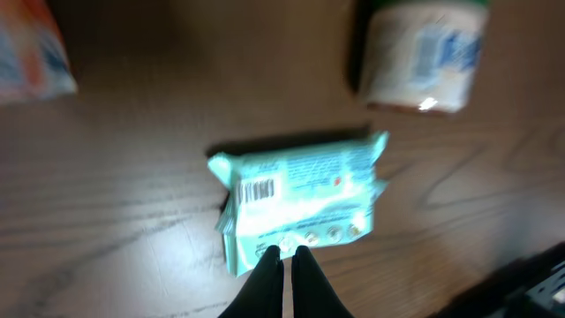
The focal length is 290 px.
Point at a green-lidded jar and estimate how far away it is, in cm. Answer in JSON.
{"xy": [425, 38], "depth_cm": 15.7}
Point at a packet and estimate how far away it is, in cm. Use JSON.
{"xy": [306, 190], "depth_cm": 19.1}
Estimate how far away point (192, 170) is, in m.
0.178
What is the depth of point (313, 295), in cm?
6.2
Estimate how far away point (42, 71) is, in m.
0.106
